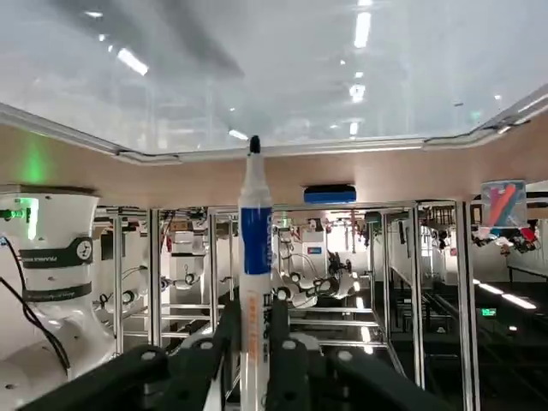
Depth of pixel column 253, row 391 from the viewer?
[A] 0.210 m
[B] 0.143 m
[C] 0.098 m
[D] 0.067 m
B
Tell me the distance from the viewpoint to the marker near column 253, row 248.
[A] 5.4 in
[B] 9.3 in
A
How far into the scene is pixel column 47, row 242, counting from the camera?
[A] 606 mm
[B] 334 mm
A
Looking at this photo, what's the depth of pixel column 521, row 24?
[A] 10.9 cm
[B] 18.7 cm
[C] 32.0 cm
A
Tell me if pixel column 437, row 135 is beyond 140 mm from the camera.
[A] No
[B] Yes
B
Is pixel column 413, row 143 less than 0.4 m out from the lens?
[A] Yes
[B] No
A
